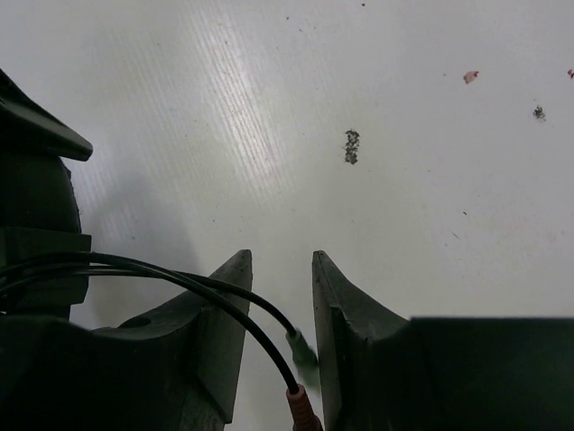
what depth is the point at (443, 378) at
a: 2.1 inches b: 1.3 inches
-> b: 1.3 inches
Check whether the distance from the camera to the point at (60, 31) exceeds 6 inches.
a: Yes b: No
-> a: Yes
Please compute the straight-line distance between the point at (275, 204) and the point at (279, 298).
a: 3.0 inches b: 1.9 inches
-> a: 3.0 inches
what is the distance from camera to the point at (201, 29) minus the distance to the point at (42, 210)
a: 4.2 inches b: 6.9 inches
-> b: 6.9 inches
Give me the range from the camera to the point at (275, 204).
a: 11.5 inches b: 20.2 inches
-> a: 11.5 inches
